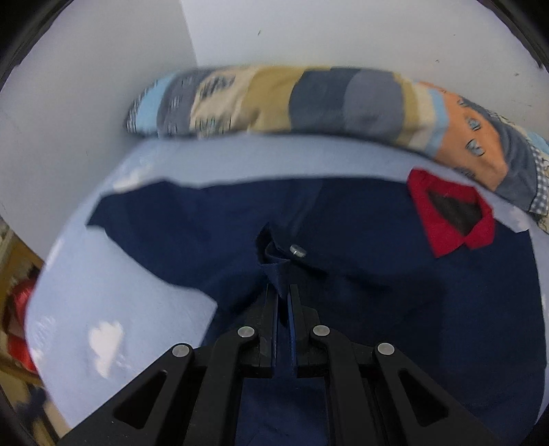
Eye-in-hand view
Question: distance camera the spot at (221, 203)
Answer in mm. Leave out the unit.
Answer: 320

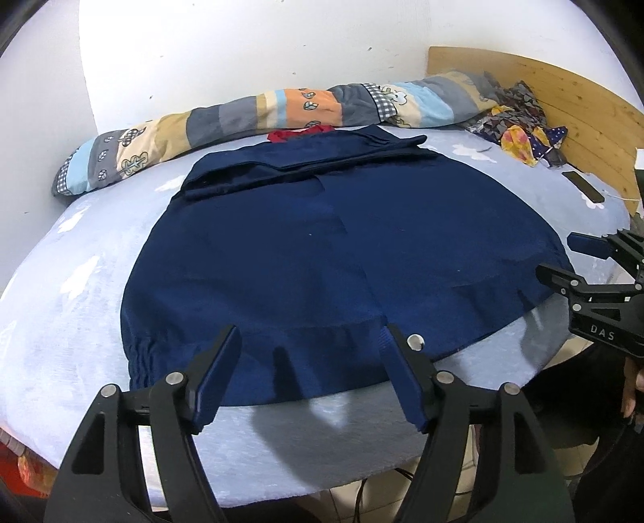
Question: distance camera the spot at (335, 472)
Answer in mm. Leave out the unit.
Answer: 115

